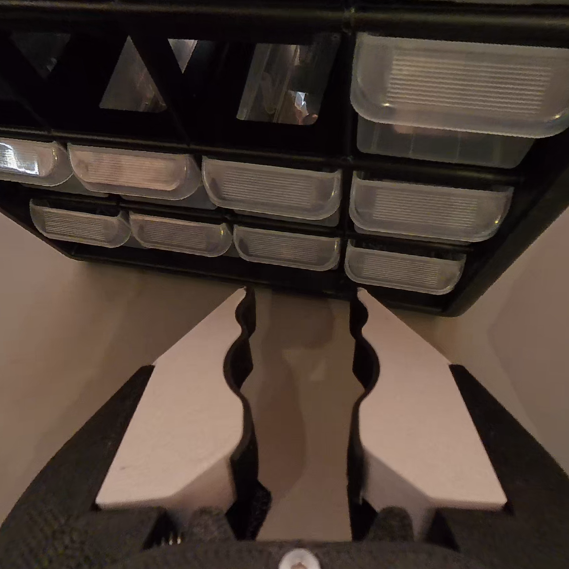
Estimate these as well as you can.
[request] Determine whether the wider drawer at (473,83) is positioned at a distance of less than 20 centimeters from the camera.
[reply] Yes
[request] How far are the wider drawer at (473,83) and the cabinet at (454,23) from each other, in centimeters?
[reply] approx 1.4 centimeters
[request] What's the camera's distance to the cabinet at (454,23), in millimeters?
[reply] It's roughly 84 millimeters from the lens.
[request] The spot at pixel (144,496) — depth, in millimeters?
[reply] About 60 millimeters.
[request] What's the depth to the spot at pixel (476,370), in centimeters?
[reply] Looks like 19.7 centimeters.
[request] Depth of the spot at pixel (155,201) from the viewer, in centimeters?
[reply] Somewhere near 19.1 centimeters.
